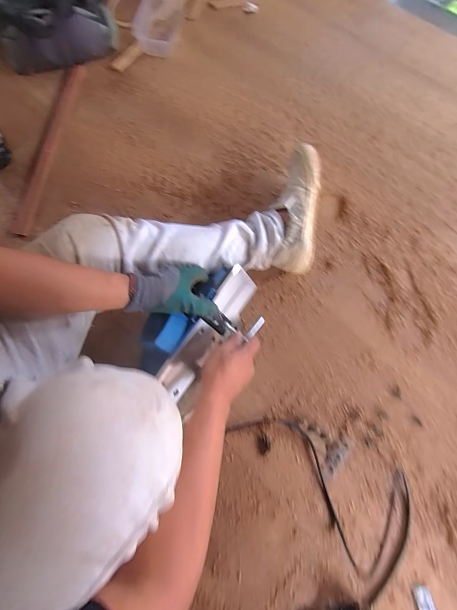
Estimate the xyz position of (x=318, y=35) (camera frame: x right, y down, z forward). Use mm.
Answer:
(253, -770, 749)

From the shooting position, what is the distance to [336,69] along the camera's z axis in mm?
738

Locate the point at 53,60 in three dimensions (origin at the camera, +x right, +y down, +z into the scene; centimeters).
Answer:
(-48.5, -68.0, 69.8)

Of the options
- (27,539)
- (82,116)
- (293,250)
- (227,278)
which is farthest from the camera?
(82,116)

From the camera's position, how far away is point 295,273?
62.5 centimetres

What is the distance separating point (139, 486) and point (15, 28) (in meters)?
1.065

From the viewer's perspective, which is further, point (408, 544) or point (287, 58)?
point (287, 58)

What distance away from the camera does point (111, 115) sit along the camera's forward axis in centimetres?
70.4

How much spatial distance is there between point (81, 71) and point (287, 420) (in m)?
1.032

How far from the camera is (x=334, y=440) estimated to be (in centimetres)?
57.1

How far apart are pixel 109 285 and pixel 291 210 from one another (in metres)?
0.380

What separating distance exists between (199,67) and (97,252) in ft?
2.146

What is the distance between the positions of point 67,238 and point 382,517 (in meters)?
0.726

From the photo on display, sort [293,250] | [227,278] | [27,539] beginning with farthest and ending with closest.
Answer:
[293,250] > [227,278] > [27,539]

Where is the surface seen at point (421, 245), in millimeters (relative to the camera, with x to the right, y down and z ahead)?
(432, -140, 645)

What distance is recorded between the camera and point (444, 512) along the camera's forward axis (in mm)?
547

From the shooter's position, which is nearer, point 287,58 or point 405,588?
point 405,588

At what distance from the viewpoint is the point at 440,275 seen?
0.632 m

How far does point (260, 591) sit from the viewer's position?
52.9cm

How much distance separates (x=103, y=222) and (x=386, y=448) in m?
0.668

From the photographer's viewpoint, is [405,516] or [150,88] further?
[150,88]

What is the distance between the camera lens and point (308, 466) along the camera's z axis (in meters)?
0.565

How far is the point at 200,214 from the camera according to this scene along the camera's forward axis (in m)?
0.668
